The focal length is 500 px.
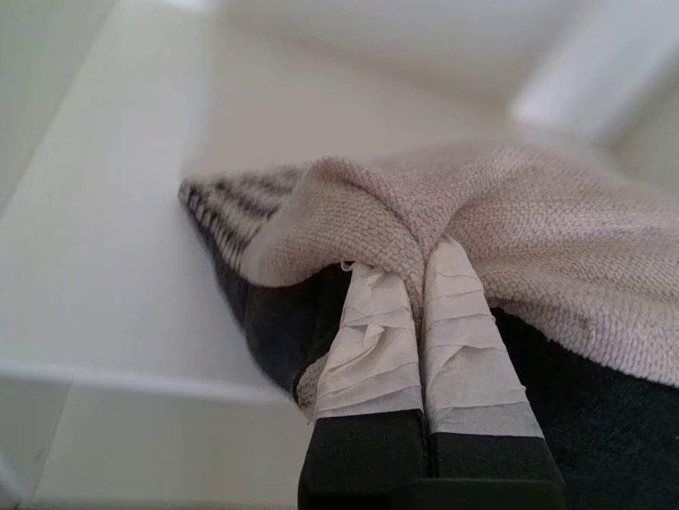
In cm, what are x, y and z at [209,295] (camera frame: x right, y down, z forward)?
(-9.4, 2.9, 36.6)

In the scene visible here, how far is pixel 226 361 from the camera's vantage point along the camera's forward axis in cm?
34.4

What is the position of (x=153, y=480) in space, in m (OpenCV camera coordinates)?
(-0.266, 0.323, 0.713)

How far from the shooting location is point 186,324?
348 mm

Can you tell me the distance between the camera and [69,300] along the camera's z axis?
327 mm

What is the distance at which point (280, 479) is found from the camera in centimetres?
77.3

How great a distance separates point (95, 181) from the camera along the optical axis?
14.96 inches

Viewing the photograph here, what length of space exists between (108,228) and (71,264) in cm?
3.8

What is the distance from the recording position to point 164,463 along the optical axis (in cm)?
72.8

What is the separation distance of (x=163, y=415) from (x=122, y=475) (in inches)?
3.80

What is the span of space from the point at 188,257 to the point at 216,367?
8.7 centimetres

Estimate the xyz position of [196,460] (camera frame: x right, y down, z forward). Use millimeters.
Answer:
(-212, 307, 744)

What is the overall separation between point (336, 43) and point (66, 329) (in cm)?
42.8

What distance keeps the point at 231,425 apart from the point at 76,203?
1.716 feet

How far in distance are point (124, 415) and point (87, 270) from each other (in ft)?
1.595

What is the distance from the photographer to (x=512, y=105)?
0.650 metres

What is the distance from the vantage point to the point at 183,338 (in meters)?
0.342

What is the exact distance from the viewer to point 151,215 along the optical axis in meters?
0.383
